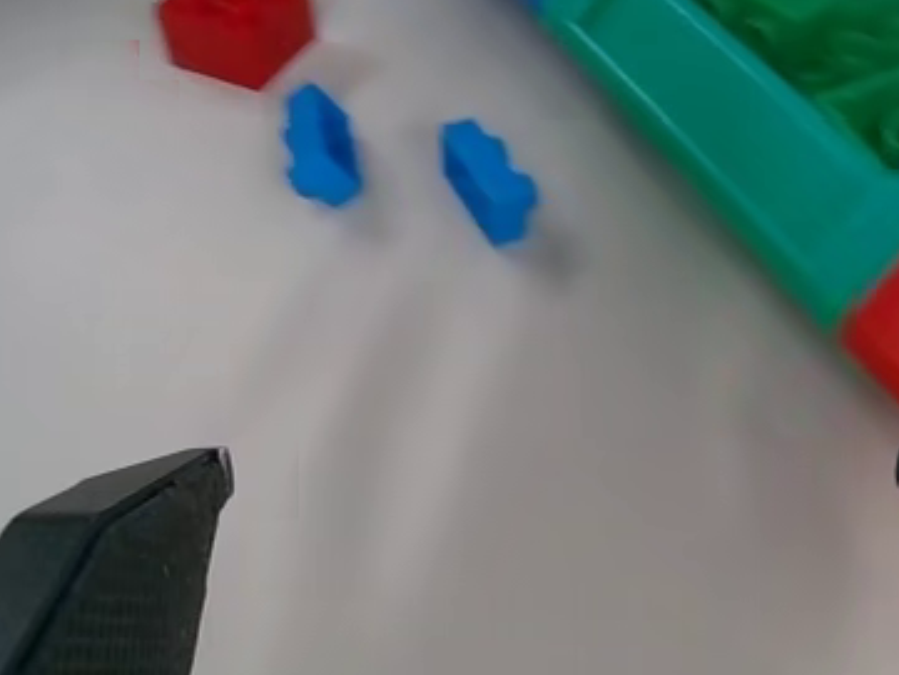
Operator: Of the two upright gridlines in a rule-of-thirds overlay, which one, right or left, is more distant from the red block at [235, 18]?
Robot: right
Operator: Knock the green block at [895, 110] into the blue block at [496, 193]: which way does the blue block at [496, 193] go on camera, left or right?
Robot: left
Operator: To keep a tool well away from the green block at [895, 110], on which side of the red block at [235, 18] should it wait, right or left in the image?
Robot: left
